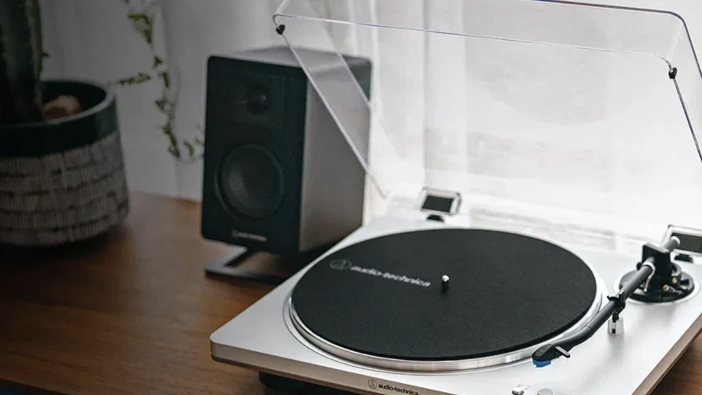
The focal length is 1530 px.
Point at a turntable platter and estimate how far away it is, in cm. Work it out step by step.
Location: (436, 309)
Endpoints: (291, 304), (598, 286)
Span in the image = sqrt((598 - 291)^2 + (304 - 286)^2) = 308 px
Physical span: about 30.0 cm
Depth = focal length * physical span / span in the image = 1530 * 30.0 / 308 = 149.0 cm
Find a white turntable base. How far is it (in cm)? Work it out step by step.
Location: (493, 388)
Endpoints: (214, 353), (678, 357)
Span in the image = sqrt((678 - 214)^2 + (357 - 353)^2) = 464 px
Physical span: about 41.7 cm
Depth = focal length * physical span / span in the image = 1530 * 41.7 / 464 = 137.5 cm
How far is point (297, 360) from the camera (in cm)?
139.2
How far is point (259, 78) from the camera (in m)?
1.649
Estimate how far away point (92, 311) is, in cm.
162.7
